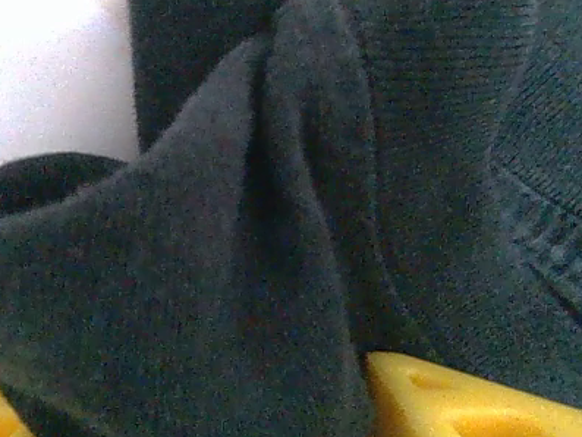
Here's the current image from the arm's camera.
Q1. How far must I translate sideways so my jaws align with the t-shirt @ 257,251? I need it in m.
A1. 0.002 metres to the right

Q2. The t-shirt @ 257,251: does the gripper go up or down in its camera picture to point straight at it?
[A] down [B] up
A2. [B]

